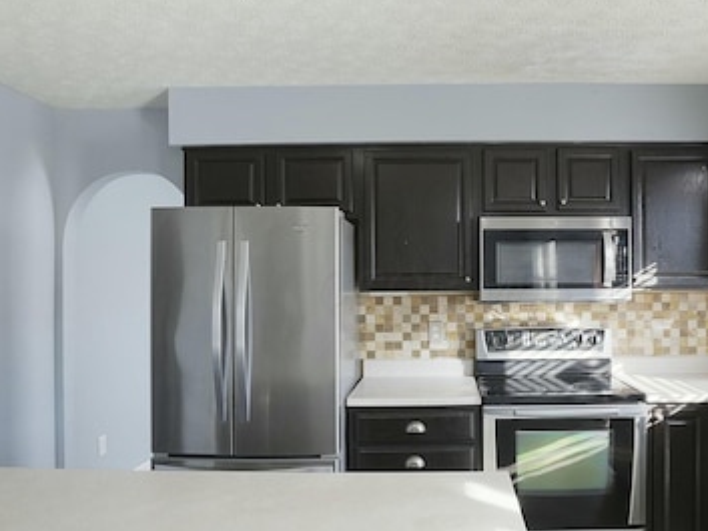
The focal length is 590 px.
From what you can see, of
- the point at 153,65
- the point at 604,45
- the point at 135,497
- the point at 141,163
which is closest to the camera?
the point at 135,497

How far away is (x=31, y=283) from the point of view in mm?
3516

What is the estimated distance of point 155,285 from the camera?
2701 millimetres

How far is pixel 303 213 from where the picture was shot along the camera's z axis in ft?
8.56

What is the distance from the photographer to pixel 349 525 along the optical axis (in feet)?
3.96

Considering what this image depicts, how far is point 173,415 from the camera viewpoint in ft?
8.72

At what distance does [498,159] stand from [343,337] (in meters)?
1.20

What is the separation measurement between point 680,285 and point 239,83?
95.8 inches

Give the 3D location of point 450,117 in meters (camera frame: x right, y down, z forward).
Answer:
(0.50, -0.74, 2.97)

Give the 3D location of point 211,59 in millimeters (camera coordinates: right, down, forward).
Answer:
(-597, -897, 2756)

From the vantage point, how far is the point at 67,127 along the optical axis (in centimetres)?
371

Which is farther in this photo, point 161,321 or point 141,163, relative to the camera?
point 141,163

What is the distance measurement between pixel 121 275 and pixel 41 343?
2.57ft

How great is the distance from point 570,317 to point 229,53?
2.14 metres

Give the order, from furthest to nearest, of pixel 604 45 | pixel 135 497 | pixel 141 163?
pixel 141 163, pixel 604 45, pixel 135 497

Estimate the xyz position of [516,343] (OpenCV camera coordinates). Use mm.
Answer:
(887, 425, 3104)

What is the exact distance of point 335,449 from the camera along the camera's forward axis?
2561 mm

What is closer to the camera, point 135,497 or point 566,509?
point 135,497

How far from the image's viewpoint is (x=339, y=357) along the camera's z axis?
261 cm

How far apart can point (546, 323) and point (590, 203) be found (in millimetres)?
709

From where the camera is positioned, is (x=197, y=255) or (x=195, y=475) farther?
(x=197, y=255)

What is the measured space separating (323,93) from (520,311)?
5.09 feet

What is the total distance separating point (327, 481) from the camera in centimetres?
150
